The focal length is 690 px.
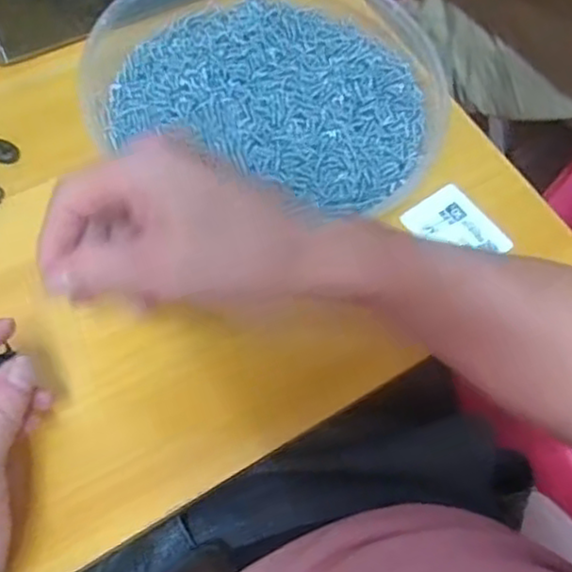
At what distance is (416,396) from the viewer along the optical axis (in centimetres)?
41.0

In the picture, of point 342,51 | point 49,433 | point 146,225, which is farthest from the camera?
point 342,51

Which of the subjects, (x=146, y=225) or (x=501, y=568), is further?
(x=501, y=568)

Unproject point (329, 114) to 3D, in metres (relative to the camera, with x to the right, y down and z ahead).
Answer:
(0.028, -0.110, 0.446)

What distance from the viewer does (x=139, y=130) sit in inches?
16.97

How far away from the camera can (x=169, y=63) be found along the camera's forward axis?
1.494 feet

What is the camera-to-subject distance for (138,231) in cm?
28.8

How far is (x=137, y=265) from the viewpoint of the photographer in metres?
0.293

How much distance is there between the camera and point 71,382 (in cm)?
37.1

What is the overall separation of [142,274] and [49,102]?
219 mm

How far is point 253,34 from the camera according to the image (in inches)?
18.95

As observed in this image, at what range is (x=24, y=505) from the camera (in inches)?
13.40

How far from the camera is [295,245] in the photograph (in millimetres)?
294

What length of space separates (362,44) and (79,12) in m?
0.195

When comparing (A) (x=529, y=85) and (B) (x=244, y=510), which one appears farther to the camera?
(A) (x=529, y=85)

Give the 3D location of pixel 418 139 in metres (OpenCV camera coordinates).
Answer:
(0.084, -0.093, 0.443)

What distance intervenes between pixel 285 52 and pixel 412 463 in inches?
11.26

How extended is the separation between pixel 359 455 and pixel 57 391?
0.581 feet

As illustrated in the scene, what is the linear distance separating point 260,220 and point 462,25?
0.608m

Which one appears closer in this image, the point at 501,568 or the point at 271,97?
the point at 501,568

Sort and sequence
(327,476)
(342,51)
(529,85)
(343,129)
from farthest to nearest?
(529,85)
(342,51)
(343,129)
(327,476)

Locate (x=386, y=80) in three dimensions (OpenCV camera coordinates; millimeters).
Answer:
(67, -137, 466)

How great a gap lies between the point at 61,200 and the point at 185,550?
195 millimetres
